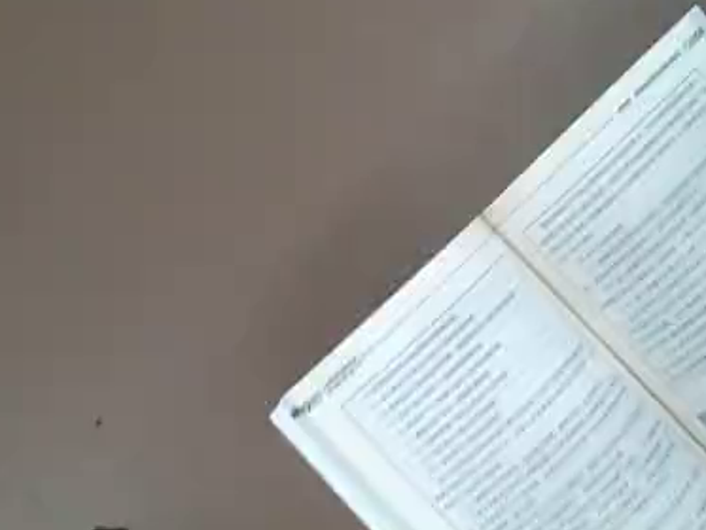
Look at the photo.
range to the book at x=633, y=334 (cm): 38.9
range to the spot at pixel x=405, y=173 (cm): 42.0
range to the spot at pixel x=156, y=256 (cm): 42.4
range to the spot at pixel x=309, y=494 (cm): 41.3
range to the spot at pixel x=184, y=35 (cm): 43.0
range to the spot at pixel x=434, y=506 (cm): 38.4
